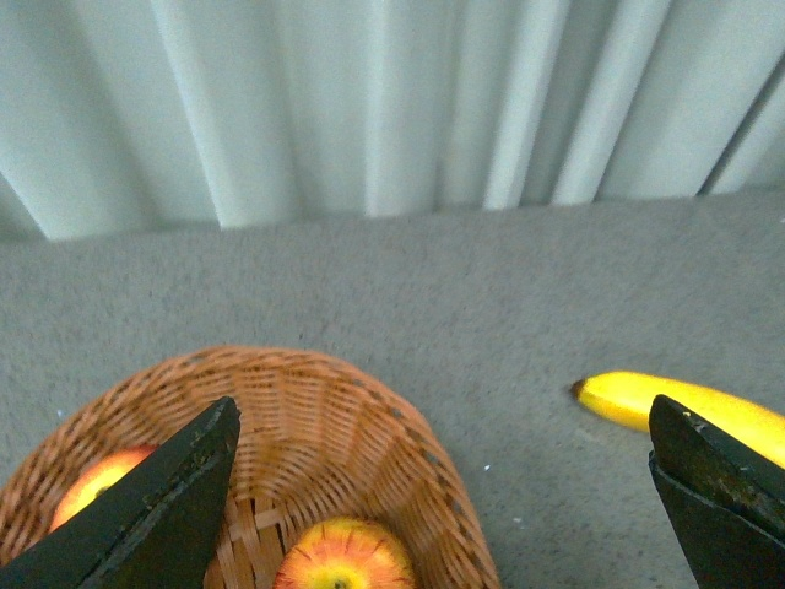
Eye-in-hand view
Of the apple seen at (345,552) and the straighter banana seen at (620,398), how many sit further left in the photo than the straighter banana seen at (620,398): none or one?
One

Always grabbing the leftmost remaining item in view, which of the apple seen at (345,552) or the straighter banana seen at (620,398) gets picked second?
The straighter banana

